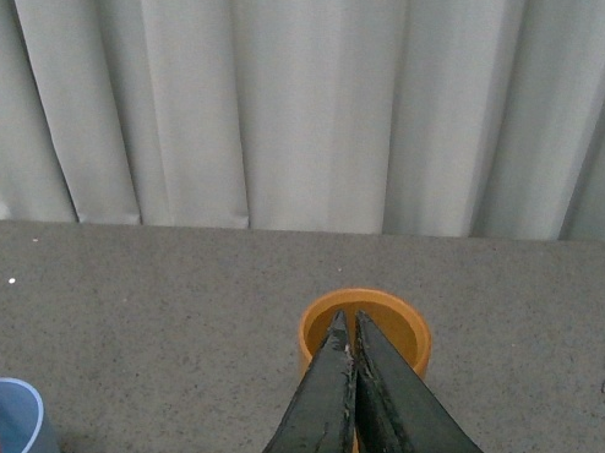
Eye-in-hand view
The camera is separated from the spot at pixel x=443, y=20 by 50 centimetres.
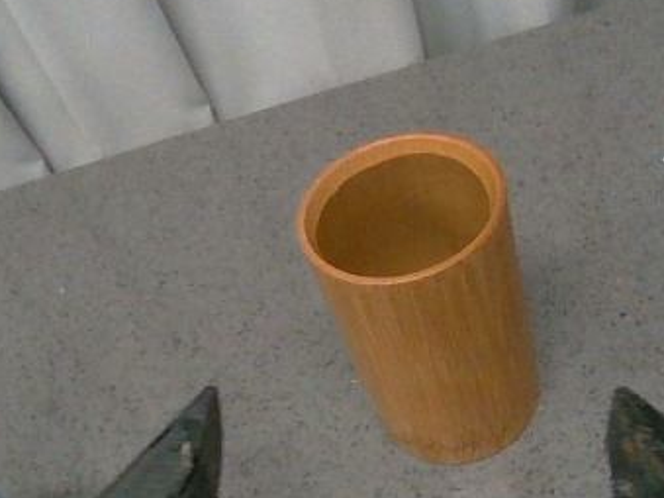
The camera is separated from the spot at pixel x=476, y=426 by 34 centimetres.
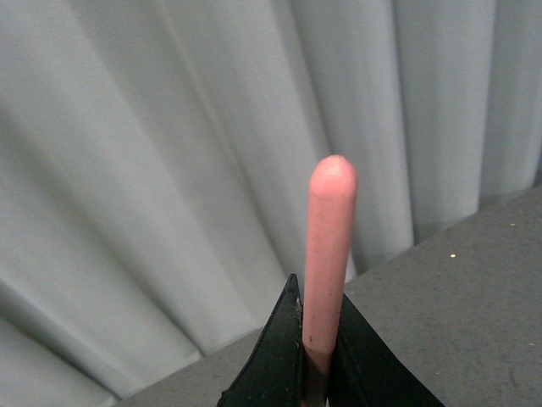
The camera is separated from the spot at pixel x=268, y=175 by 43 centimetres.
